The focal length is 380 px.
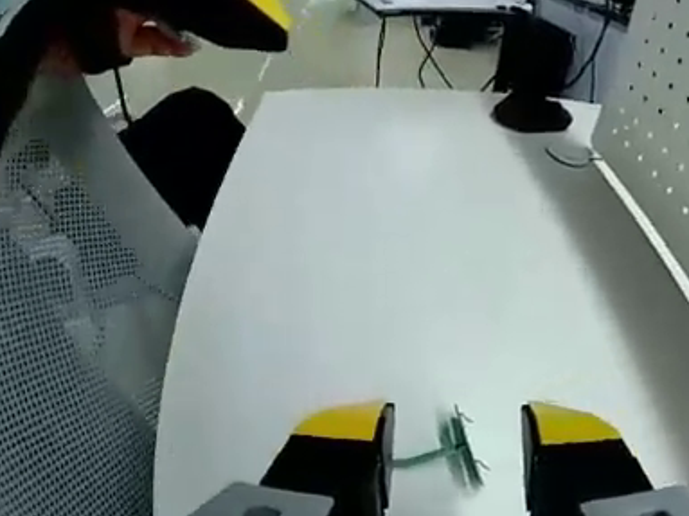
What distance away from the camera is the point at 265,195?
12.50 inches

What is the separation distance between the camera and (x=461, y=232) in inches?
10.80

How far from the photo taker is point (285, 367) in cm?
20.9

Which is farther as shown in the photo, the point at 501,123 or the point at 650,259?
the point at 501,123

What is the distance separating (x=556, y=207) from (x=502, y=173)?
0.063m

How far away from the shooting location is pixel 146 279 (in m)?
0.242

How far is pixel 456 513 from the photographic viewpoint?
0.146 m

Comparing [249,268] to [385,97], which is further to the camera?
[385,97]

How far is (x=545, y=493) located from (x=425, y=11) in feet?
1.841

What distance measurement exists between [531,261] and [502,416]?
0.122m

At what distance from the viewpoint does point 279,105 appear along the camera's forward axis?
1.447 feet

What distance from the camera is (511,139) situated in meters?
0.369

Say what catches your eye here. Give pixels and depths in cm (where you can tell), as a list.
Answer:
- mesh chair (17, 324)
- white table (394, 252): 26.5 cm
- black mouse (535, 114): 38.8 cm

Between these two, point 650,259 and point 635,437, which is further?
point 650,259

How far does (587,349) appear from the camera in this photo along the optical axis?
7.72 inches

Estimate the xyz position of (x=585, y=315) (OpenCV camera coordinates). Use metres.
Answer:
(0.156, 0.042, 0.213)

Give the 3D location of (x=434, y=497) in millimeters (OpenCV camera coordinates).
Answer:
(34, 116, 153)

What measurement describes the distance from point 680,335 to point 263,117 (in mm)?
461
